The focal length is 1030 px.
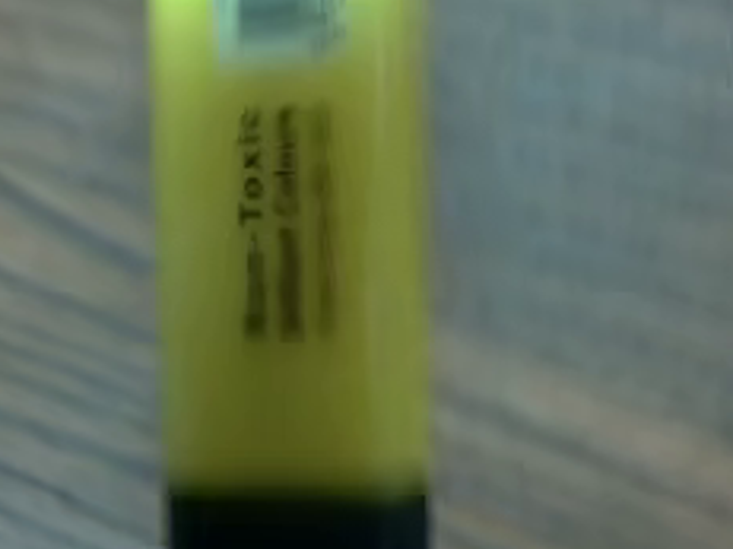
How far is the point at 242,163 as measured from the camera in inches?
2.93

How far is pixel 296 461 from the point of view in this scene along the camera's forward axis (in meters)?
0.077

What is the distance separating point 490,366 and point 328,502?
3.69 inches

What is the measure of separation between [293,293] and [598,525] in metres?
0.112

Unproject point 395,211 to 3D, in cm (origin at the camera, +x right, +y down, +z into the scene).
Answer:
(0.2, -0.5, 7.7)

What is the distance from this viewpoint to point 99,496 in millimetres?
167

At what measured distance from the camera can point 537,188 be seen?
167mm

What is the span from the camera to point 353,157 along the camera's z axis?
0.075 m

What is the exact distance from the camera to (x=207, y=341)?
0.076 m

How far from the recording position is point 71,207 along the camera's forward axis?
164 mm

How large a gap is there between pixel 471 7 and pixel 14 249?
0.083 metres

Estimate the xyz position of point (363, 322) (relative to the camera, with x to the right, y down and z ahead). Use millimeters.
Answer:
(0, 3, 76)

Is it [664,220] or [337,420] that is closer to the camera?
[337,420]

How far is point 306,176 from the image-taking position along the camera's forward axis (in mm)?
75

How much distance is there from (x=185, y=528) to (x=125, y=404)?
0.302 feet

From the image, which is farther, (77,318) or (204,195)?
(77,318)

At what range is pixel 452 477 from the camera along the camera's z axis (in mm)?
170

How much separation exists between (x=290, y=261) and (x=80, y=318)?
9.9 cm

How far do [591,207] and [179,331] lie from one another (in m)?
0.106

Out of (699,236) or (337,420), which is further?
(699,236)

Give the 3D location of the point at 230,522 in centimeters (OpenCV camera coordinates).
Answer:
(-1.0, 1.9, 7.8)
